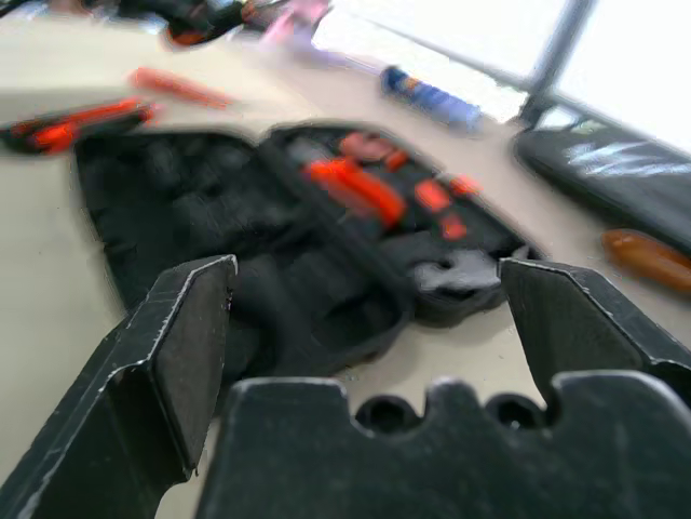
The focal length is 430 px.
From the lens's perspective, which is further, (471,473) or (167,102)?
(167,102)

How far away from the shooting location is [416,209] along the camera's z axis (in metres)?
0.332

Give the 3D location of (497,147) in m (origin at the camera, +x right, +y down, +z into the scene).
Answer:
(0.223, -0.154, 0.607)

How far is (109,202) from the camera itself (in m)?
0.269

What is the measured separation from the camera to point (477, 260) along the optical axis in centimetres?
29.9

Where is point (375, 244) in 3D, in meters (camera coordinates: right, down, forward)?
(0.023, -0.007, 0.281)

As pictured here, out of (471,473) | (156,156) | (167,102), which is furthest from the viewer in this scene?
(167,102)

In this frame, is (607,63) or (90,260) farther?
(607,63)

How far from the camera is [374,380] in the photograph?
0.219 m

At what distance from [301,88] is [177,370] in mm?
605

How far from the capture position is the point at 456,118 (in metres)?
0.590

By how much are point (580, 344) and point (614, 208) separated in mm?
422

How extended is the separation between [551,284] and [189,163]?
11.84 inches

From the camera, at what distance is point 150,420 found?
6.1 centimetres

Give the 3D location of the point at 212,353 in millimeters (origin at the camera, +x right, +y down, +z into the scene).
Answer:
(-25, 19, 83)

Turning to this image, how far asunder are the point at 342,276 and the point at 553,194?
13.69 inches

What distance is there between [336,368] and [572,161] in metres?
0.453

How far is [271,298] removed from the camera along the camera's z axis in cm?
22.0

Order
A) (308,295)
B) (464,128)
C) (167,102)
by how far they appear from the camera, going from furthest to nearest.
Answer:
(464,128)
(167,102)
(308,295)

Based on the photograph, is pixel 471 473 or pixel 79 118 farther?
pixel 79 118

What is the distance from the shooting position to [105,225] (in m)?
0.229

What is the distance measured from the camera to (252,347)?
202 millimetres

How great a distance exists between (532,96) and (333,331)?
793 millimetres
